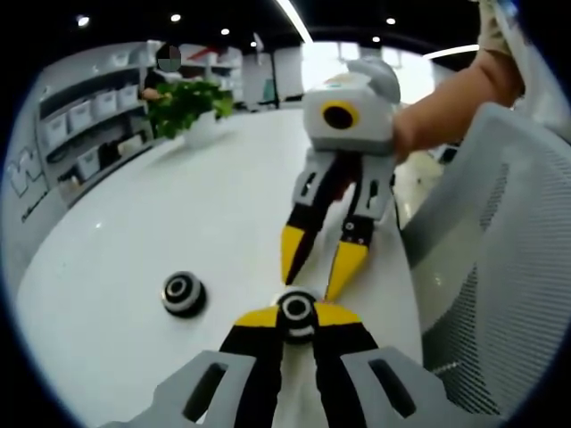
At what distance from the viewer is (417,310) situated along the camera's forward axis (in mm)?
122

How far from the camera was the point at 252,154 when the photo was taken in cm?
44.9

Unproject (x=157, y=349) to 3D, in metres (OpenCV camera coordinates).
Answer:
(-0.115, 0.111, 0.102)

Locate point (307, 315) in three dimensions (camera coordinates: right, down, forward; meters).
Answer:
(0.010, 0.064, 0.115)

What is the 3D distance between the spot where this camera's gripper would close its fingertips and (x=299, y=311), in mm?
6

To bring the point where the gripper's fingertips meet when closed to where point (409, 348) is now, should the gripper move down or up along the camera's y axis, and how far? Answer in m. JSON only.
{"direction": "down", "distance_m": 0.039}

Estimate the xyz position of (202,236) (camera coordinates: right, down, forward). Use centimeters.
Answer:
(-11.1, 2.1, 21.7)

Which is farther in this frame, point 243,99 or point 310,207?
point 243,99

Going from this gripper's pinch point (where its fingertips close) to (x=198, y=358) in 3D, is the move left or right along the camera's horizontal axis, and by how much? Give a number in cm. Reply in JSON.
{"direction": "left", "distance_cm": 4.2}

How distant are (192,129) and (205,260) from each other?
606 mm

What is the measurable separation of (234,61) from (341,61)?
2403mm

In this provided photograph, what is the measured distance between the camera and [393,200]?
253 millimetres

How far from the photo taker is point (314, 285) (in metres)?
0.157

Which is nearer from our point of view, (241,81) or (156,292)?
(156,292)

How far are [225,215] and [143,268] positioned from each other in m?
0.135

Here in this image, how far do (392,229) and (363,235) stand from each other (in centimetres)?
9.4

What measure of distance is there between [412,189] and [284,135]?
1.586 meters

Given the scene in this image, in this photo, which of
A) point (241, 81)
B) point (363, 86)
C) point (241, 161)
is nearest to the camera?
point (363, 86)

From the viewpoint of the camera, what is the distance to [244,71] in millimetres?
3453

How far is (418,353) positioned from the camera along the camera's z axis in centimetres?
9.3

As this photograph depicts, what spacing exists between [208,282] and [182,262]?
4.8 centimetres

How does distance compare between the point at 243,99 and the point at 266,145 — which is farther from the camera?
the point at 243,99

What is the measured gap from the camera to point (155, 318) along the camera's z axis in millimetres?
126

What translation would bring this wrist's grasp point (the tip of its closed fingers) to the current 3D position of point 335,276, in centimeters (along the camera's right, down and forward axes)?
(2.9, -1.6, 2.0)

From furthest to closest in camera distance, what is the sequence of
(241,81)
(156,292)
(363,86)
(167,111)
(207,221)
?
(241,81) → (167,111) → (207,221) → (156,292) → (363,86)

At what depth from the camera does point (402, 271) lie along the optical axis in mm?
157

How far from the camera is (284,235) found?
159mm
